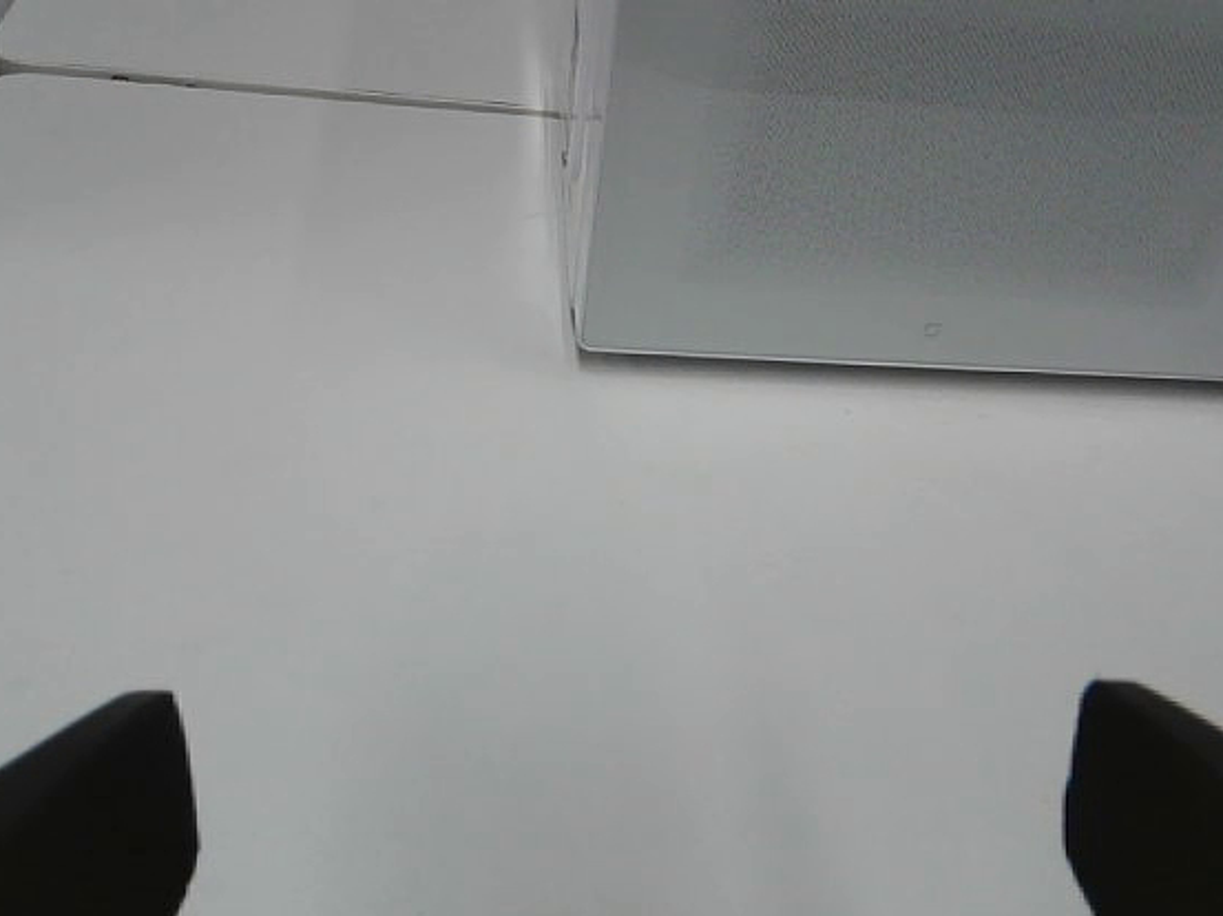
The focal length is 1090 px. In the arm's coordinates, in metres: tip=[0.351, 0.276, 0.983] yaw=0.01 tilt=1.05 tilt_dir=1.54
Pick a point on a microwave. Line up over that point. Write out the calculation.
Microwave: at (929, 180)
Going straight down, the gripper lands: below the image
Error right in the image ≈ 0.145 m
Error up in the image ≈ 0.353 m
Image right, in the arm's axes = (cos(yaw), sin(yaw)) = (cos(0.01), sin(0.01)) = (1.000, 0.010)
Image up, in the arm's axes = (-sin(yaw), cos(yaw)) = (-0.010, 1.000)
Move = error right × image right + error up × image up = 0.145 × (1.000, 0.010) + 0.353 × (-0.010, 1.000) = (0.141, 0.354) m
Goal = tip + move = (0.351, 0.276) + (0.141, 0.354) = (0.492, 0.630) m
Distance to move = √(0.141² + 0.354²) = 0.381 m
Lined up to begin with (within 0.02 m)? 0.381 ≥ 0.02, so no
